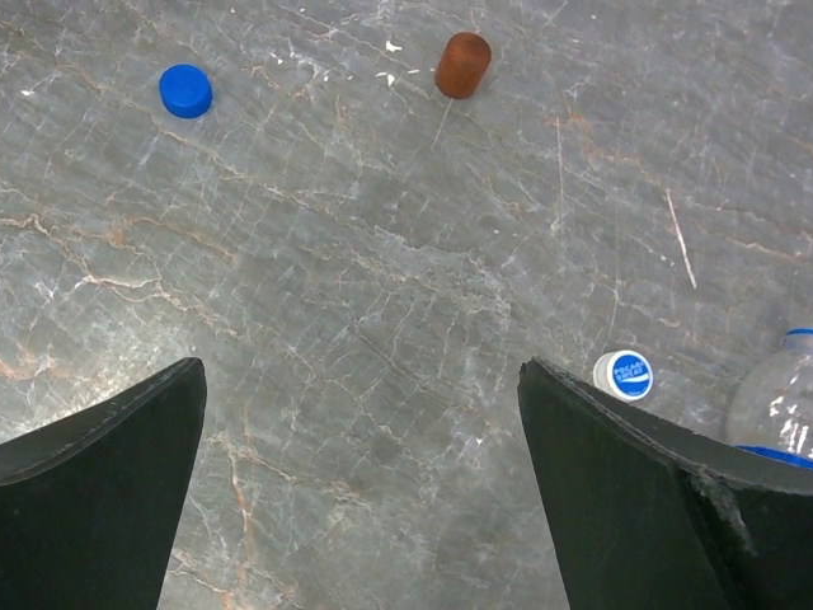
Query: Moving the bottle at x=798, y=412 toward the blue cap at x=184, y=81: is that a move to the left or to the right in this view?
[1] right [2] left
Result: [2]
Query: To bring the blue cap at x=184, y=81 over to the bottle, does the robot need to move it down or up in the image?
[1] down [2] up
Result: [1]
